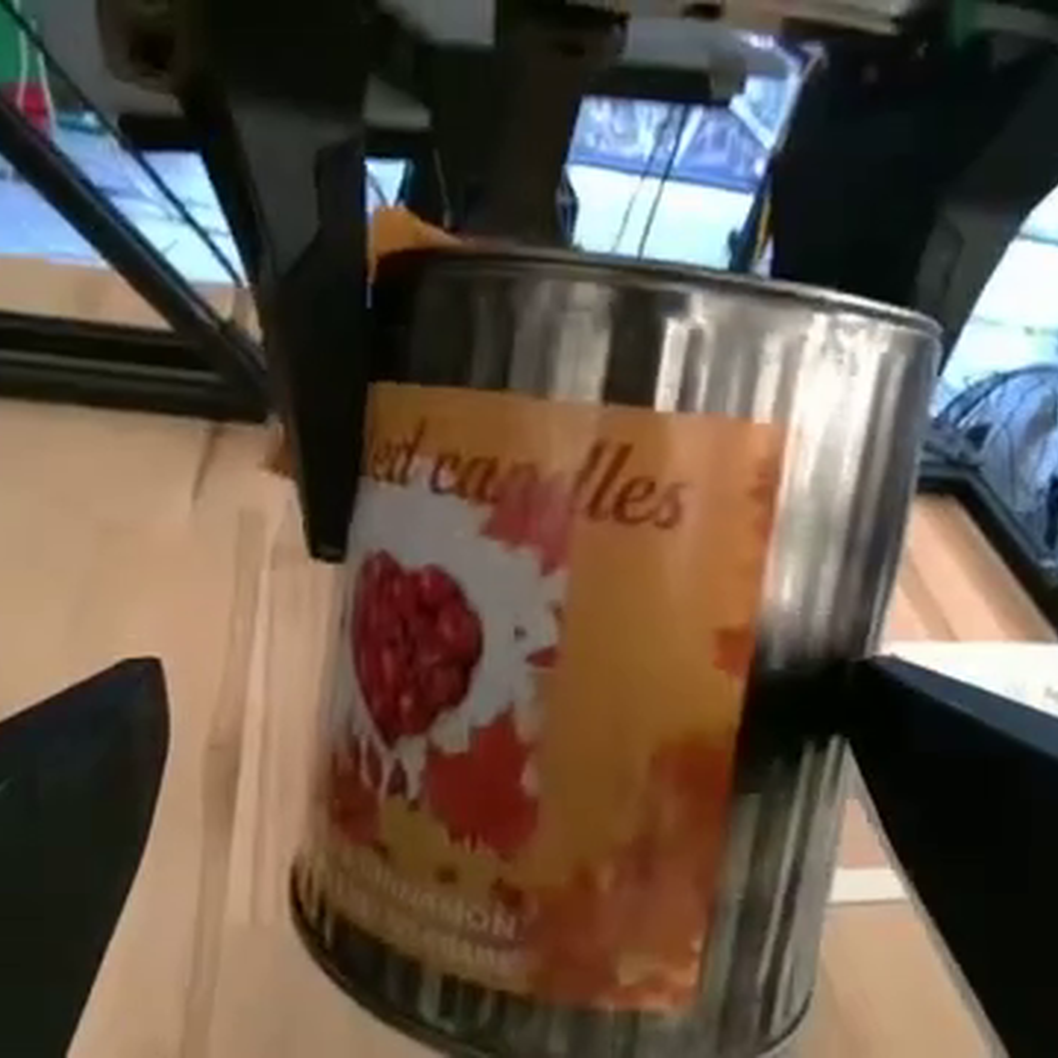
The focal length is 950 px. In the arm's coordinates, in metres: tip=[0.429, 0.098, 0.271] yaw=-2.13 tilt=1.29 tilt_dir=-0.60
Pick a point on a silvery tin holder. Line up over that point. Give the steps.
Silvery tin holder: pixel (598, 615)
Where the gripper would land: (530, 689)
Gap right in the picture: about 0.005 m
Gap up in the picture: about -0.002 m
Picture right, in the arm's axes = (cos(yaw), sin(yaw)) = (cos(-2.13), sin(-2.13)) = (-0.531, -0.848)
Picture up, in the arm's axes = (-sin(yaw), cos(yaw)) = (0.848, -0.531)
Move = gap right * picture right + gap up * picture up = 0.005 * (-0.531, -0.848) + (-0.002) * (0.848, -0.531) = (-0.004, -0.003) m
Goal = tip + move = (0.429, 0.098) + (-0.004, -0.003) = (0.425, 0.095) m
Distance to move = sqrt((-0.004)^2 + (-0.003)^2) = 0.005 m
Already lined up (within 0.02 m)? 0.005 < 0.02, so yes
